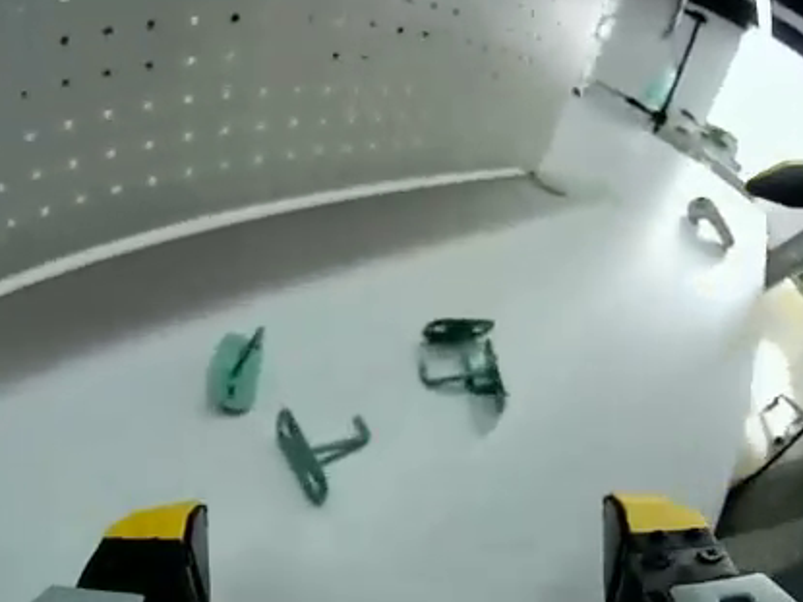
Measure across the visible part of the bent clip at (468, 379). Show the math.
Actual size ≈ 3.9 cm
Edges: (431, 388), (499, 373)
Size in pixels = √((499 − 431)² + (388 − 373)²) = 70 px
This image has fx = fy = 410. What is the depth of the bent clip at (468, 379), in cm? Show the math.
Depth = focal length × actual size / size in pixels = 410 × 3.9 / 70 = 22.8 cm
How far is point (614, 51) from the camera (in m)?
3.48
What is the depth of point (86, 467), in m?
0.14
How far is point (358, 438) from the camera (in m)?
0.19
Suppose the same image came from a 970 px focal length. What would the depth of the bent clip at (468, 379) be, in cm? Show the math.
Depth = focal length × actual size / size in pixels = 970 × 3.9 / 70 = 54.0 cm
